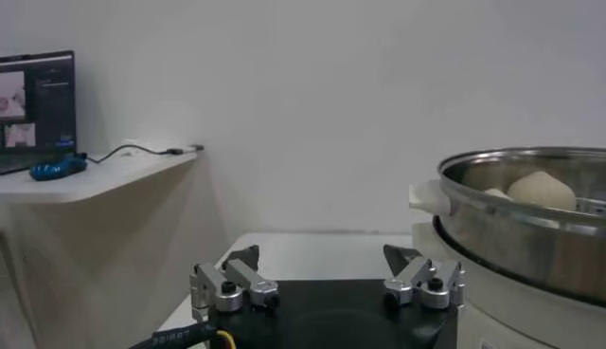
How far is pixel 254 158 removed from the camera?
74.7cm

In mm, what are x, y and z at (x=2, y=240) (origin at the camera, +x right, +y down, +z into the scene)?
(-988, 204, 1004)

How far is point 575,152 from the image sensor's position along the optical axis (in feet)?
1.40

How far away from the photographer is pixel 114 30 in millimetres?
743

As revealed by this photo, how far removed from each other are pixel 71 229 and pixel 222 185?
0.54 meters

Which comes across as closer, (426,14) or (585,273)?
(585,273)

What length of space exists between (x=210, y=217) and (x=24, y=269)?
0.75m

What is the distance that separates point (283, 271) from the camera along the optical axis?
1.940ft

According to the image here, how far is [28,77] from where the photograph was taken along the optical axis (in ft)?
2.62

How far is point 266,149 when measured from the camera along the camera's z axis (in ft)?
2.41

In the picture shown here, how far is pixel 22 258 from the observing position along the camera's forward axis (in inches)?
39.95

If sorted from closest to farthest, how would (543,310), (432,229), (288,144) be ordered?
(543,310)
(432,229)
(288,144)

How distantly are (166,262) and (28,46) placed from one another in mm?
671

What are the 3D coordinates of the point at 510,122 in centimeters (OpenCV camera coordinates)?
(40.2, -10.7, 60.5)

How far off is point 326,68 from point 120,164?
1.556 feet

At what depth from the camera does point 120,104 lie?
0.79 meters

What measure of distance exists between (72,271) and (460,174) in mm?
1146

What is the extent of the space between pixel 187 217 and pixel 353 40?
59.9 centimetres

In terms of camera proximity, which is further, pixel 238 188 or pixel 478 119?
pixel 238 188

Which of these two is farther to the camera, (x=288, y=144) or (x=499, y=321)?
(x=288, y=144)

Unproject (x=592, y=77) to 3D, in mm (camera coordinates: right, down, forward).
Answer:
(518, -181, 558)

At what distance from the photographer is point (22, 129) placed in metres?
0.81

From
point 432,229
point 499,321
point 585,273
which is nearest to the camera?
point 585,273
